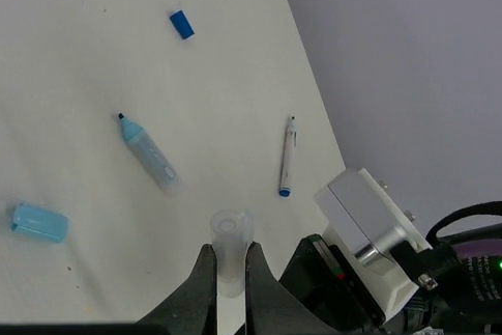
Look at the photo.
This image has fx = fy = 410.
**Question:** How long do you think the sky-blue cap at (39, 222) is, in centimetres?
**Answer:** 4.3 cm

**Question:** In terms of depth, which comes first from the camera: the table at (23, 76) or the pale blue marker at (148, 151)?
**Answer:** the table

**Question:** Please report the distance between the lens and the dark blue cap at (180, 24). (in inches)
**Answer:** 19.0 in

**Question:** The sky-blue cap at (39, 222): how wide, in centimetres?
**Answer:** 2.2 cm

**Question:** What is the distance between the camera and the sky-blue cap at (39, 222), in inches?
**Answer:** 12.4 in

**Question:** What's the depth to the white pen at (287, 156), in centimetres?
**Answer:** 61.4 cm

